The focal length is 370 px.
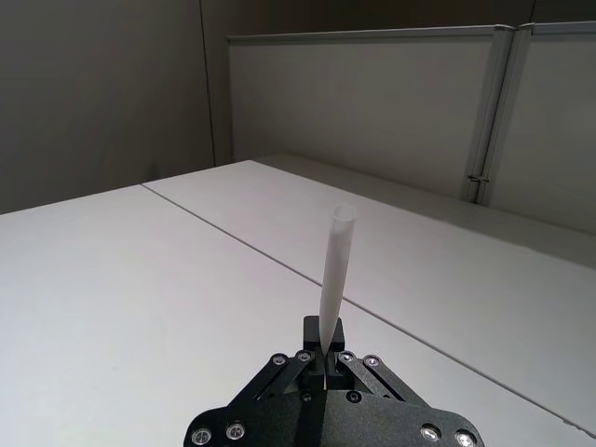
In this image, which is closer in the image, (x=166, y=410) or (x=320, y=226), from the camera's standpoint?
(x=166, y=410)

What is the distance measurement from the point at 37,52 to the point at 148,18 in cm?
41.9

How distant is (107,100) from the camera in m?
1.345

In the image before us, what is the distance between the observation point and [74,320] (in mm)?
453

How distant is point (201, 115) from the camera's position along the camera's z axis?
164.9cm

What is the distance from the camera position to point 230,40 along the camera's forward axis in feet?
4.186

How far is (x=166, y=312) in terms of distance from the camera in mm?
473

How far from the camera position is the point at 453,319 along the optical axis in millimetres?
472

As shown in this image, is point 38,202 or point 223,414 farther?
point 38,202

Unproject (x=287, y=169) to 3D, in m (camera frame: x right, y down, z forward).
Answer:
(-0.036, -0.155, 1.048)

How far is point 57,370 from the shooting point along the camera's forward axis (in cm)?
38.2

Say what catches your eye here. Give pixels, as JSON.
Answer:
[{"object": "straw", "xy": [333, 269]}]

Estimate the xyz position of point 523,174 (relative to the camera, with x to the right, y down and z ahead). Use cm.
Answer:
(48.0, -10.7, 77.8)

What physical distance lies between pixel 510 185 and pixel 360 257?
17.37 inches

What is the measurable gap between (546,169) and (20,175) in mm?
1509

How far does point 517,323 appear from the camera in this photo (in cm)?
47.7

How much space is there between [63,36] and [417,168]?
1.217 m

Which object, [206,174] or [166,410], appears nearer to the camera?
[166,410]
